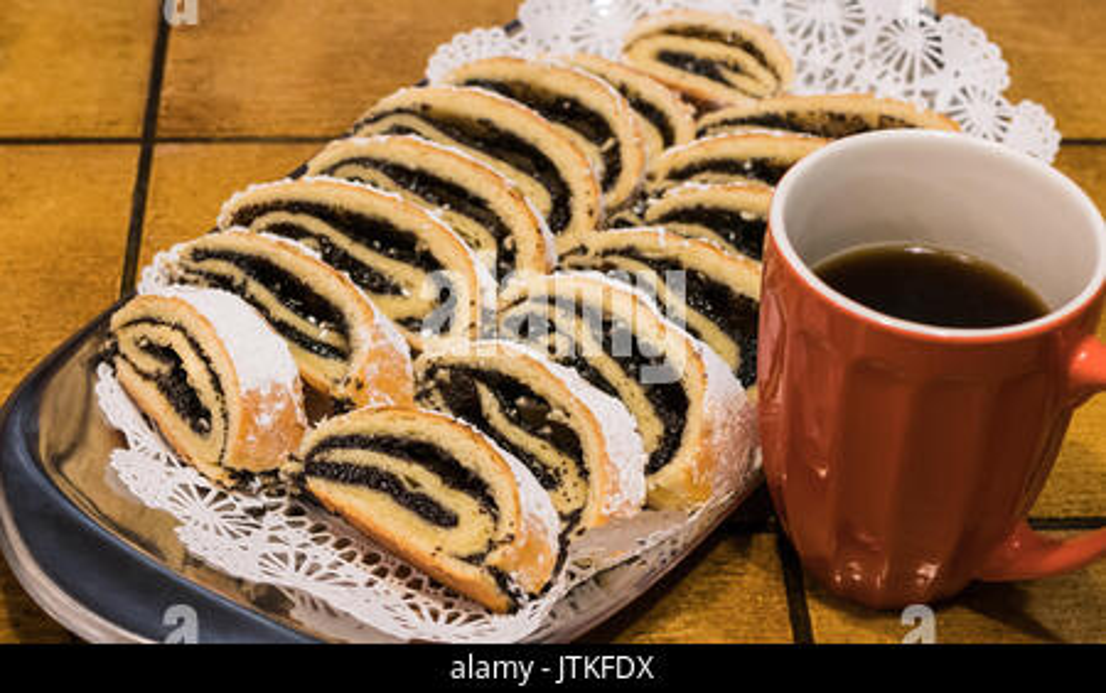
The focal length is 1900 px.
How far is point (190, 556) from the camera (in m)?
0.560
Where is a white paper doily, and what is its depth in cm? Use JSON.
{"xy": [347, 556], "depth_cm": 57.2}
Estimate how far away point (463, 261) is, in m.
0.624
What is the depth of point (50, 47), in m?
0.814
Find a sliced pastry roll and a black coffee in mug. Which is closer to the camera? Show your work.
Sliced pastry roll: at (377, 249), depth ≈ 63.4 cm
Black coffee in mug: at (932, 286), depth ≈ 54.1 cm
Depths: 54.1 < 63.4
Closer: black coffee in mug
